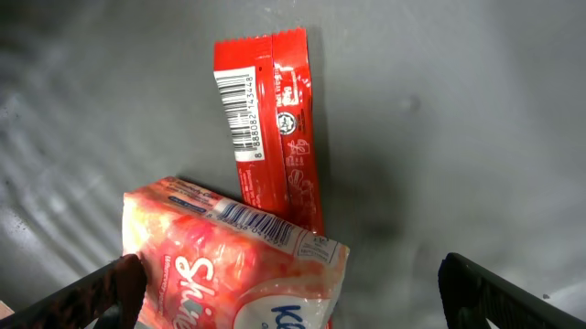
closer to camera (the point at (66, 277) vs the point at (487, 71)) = point at (487, 71)
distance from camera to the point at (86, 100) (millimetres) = 119
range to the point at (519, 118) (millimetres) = 106
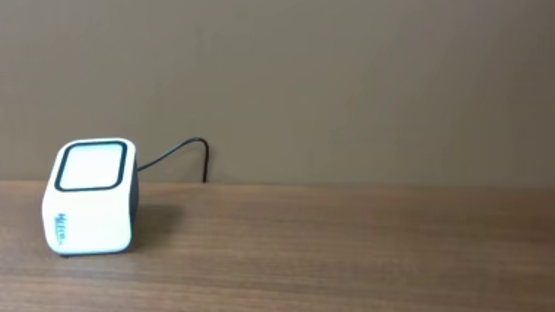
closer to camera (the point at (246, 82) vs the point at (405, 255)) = point at (405, 255)
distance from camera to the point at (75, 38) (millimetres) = 580
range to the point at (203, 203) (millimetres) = 583
